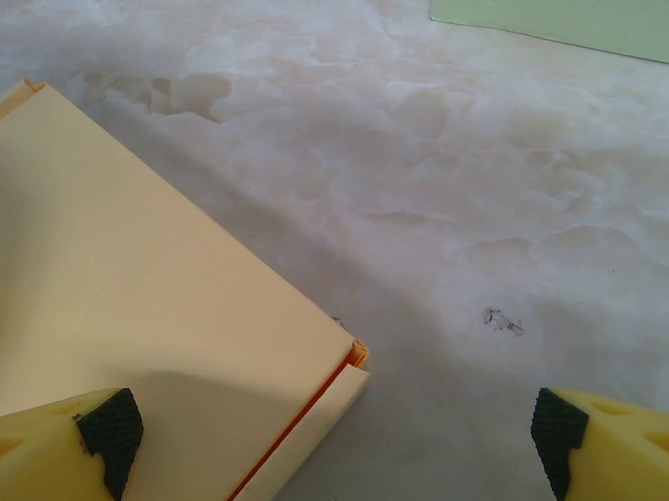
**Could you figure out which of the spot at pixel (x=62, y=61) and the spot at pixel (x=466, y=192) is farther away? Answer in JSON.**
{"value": "spot at pixel (x=62, y=61)"}

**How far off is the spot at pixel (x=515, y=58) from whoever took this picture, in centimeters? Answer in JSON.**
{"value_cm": 17.9}

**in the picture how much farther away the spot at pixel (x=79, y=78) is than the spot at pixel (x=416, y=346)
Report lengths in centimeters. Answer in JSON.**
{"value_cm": 6.3}

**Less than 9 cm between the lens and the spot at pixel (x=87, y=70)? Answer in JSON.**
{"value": false}

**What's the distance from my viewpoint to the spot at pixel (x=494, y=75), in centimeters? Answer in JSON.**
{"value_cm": 17.6}

